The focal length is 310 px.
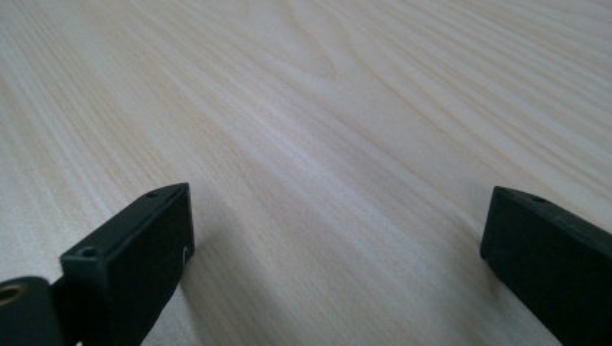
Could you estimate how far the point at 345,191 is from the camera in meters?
0.108

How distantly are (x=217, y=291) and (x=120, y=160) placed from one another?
6.1cm

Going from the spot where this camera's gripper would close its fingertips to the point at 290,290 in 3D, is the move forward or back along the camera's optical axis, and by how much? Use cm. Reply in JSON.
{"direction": "back", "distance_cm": 1.9}

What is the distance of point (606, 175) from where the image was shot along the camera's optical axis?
0.365 feet

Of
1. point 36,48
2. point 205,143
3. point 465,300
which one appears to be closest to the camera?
point 465,300

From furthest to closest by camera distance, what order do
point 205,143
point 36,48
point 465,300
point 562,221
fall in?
point 36,48 → point 205,143 → point 465,300 → point 562,221

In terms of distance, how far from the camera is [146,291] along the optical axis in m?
0.062

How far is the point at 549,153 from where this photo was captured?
0.379ft

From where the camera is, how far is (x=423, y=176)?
0.111 m

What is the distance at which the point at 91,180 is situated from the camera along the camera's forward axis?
111 mm

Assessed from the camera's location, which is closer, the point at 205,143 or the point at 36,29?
the point at 205,143

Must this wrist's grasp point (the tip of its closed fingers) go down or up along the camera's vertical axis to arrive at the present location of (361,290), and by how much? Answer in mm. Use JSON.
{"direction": "down", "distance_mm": 29}

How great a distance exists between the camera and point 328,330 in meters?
0.088

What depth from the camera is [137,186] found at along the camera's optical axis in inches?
4.31

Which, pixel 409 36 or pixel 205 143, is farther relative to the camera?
pixel 409 36

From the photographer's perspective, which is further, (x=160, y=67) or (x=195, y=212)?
(x=160, y=67)

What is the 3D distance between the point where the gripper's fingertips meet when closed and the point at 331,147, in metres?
0.016

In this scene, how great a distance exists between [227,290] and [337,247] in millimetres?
36

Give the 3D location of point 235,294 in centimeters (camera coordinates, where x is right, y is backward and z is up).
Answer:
(-2.1, -9.3, -3.6)

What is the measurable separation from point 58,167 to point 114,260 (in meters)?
0.087

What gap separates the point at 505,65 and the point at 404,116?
5.6cm

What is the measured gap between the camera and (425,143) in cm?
11.7

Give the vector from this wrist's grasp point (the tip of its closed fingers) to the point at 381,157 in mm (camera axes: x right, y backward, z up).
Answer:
(19, -2, 12)

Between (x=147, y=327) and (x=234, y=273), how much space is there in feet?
0.110

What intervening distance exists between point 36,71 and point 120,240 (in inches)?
5.14

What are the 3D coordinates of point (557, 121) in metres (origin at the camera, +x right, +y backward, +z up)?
(0.099, -0.122, 0.020)

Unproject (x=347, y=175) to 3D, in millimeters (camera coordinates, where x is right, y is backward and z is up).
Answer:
(15, -111, -1)
